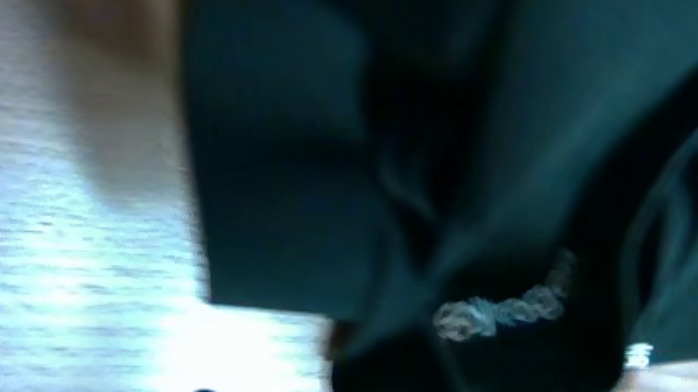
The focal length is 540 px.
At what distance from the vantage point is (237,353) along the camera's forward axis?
0.175m

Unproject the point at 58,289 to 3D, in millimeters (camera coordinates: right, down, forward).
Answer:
(-80, 26, 151)

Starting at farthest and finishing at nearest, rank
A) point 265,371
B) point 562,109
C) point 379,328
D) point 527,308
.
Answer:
point 265,371 > point 379,328 > point 527,308 > point 562,109

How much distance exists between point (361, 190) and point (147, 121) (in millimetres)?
60

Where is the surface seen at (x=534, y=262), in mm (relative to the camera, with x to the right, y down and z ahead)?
(46, 16, 128)

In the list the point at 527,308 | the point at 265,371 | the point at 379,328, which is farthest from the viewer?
the point at 265,371

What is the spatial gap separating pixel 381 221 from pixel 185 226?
5.8 cm

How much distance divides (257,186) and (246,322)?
55mm

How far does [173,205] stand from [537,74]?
103 millimetres

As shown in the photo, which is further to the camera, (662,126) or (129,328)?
(129,328)

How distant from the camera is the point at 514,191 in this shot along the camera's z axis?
115 millimetres

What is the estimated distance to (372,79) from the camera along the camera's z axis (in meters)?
0.132

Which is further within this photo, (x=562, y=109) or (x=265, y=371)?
(x=265, y=371)

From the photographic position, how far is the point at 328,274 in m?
0.146

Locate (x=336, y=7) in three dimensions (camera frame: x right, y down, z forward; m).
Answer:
(-0.003, -0.042, 0.124)

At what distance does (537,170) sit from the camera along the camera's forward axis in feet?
0.373

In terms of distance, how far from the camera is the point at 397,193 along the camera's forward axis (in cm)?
13.6

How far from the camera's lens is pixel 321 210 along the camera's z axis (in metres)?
0.141

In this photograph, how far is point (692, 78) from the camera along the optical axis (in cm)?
12.2

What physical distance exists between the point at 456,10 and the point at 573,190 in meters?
0.050

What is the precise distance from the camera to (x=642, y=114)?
0.120 metres

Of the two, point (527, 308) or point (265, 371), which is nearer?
point (527, 308)

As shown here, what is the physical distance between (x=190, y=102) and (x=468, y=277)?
8.0cm
